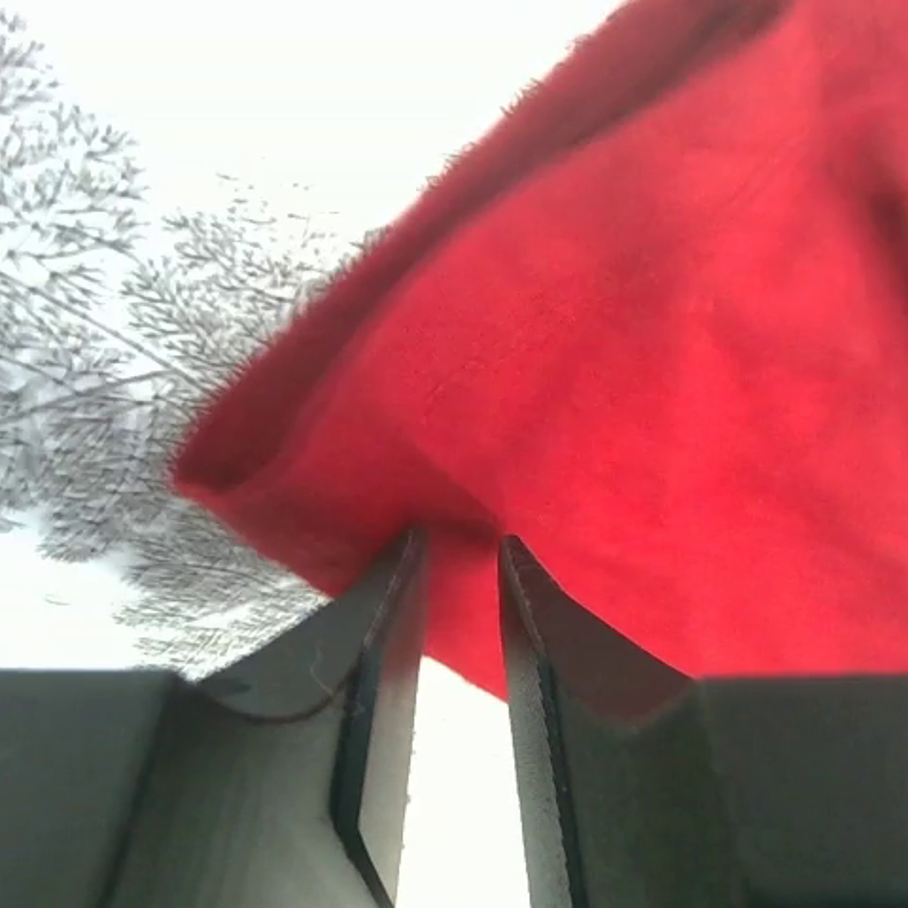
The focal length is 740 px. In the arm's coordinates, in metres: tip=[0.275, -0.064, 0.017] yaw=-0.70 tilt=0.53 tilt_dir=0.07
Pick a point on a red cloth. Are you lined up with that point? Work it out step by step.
Red cloth: at (727, 331)
Where the gripper would land: (446, 537)
Gap right in the image ~ 0.058 m
Gap up in the image ~ 0.040 m
Image right, in the arm's axes = (cos(yaw), sin(yaw)) = (cos(-0.70), sin(-0.70)) = (0.765, -0.644)
Image up, in the arm's axes = (-sin(yaw), cos(yaw)) = (0.644, 0.765)
Move = gap right * image right + gap up * image up = 0.058 * (0.765, -0.644) + 0.040 * (0.644, 0.765) = (0.070, -0.007) m
New position = tip + move = (0.275, -0.064) + (0.070, -0.007) = (0.345, -0.071) m
Length of the move = sqrt(0.070**2 + (-0.007)**2) = 0.070 m
Lined up (within 0.02 m)? 0.070 >= 0.02, so no
